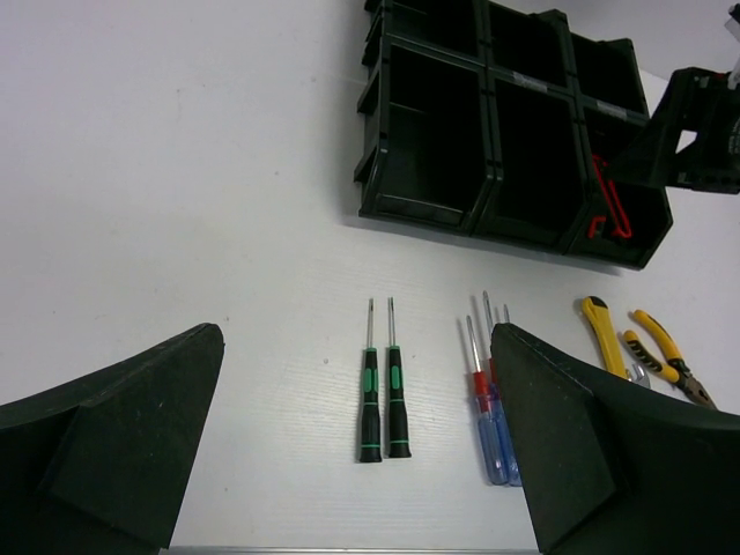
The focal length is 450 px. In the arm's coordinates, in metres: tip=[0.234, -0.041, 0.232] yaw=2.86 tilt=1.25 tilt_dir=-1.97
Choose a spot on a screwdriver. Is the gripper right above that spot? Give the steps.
Screwdriver: pixel (371, 415)
Spot straight below the gripper: (267, 401)
Offset right in the picture ≈ 0.087 m
Offset up in the picture ≈ -0.011 m
Picture right, in the arm's axes = (cos(yaw), sin(yaw)) = (cos(2.86), sin(2.86)) = (-0.961, 0.278)
Picture up, in the arm's axes = (-sin(yaw), cos(yaw)) = (-0.278, -0.961)
Move = offset right · picture right + offset up · picture up = 0.087 · (-0.961, 0.278) + (-0.011) · (-0.278, -0.961) = (-0.081, 0.035) m
Target = tip + move = (0.234, -0.041) + (-0.081, 0.035) = (0.153, -0.006) m
Length of the move = √((-0.081)² + 0.035²) = 0.088 m
Lined up (within 0.02 m)? 0.088 ≥ 0.02, so no
